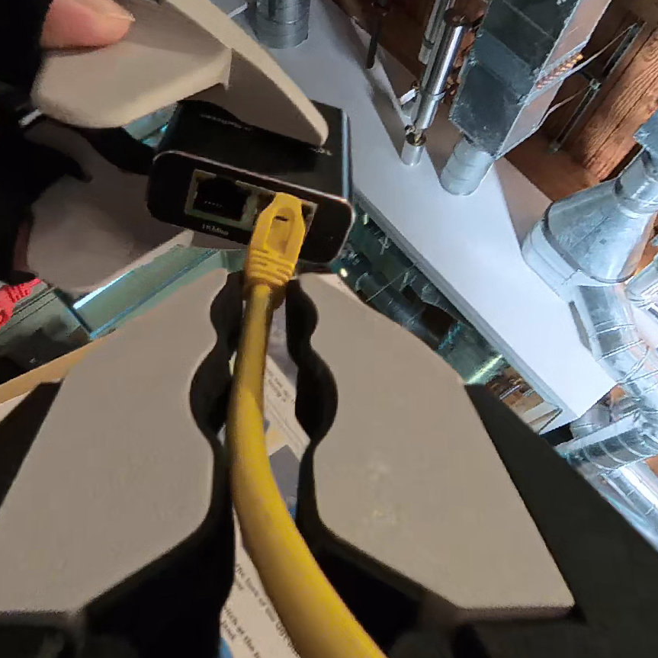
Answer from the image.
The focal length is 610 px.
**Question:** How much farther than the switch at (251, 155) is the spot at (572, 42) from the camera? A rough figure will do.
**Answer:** 2151 mm

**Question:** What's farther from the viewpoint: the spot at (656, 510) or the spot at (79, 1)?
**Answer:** the spot at (656, 510)

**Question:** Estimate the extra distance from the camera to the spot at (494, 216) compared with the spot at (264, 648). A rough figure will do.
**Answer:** 2838 mm

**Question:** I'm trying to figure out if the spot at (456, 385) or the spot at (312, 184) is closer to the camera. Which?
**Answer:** the spot at (456, 385)

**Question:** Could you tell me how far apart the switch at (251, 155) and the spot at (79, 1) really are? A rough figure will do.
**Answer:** 53 mm

